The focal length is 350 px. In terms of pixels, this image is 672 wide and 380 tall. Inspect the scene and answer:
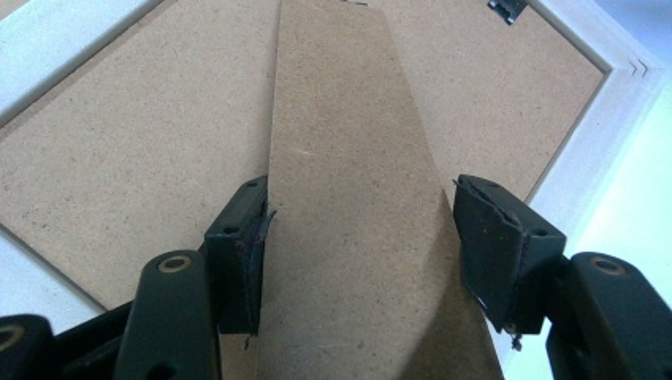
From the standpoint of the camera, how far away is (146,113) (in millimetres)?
148

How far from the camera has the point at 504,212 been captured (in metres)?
0.074

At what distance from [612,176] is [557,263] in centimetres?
12.7

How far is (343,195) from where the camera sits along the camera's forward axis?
8.9 centimetres

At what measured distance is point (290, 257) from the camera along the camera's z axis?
0.080m

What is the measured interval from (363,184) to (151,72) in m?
0.121

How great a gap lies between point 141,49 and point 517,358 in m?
0.202

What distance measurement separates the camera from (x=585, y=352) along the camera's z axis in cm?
6.0

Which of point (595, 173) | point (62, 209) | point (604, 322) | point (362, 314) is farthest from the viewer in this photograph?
point (595, 173)

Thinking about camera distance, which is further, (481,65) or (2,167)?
(481,65)

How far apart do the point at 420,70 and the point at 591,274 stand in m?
0.136

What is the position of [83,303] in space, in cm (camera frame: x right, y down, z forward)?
(-8.2, 3.6, 11.0)

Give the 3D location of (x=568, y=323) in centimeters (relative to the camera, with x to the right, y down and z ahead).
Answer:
(4.4, 2.5, 6.4)

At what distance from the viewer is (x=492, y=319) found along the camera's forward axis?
7.4cm

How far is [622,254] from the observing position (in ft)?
0.482

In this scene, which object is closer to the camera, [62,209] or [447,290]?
[447,290]

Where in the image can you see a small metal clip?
(509, 8)

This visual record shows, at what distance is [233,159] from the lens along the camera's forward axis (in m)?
0.140
